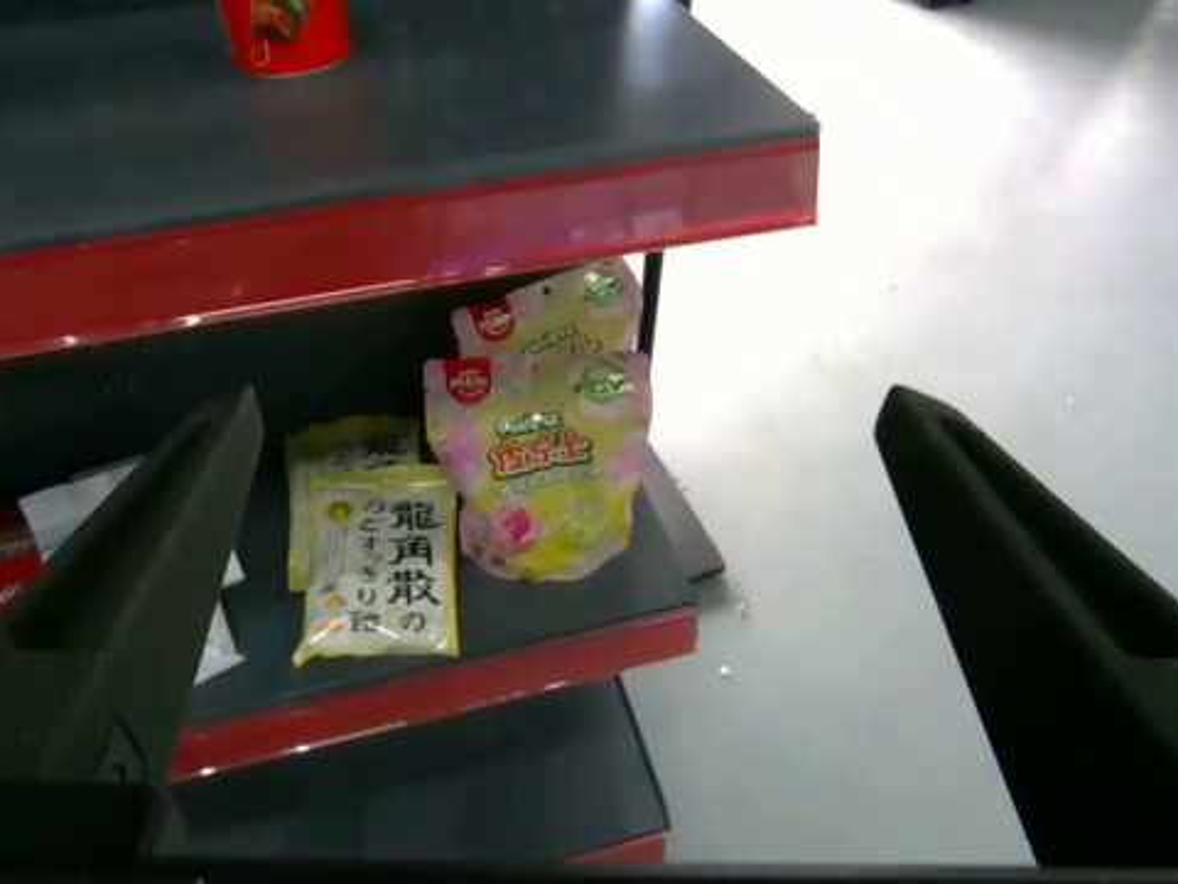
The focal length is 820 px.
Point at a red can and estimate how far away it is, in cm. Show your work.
Pixel: (290, 40)
Endpoints: (229, 39), (349, 39)
Size in the image = 349 - 229 = 120 px
Physical size ~ 6.3 cm
Depth = focal length * physical size / size in the image = 820 * 6.3 / 120 = 43.0 cm
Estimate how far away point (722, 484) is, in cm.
153.2
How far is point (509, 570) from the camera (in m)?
0.707
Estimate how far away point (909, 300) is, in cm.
187.8
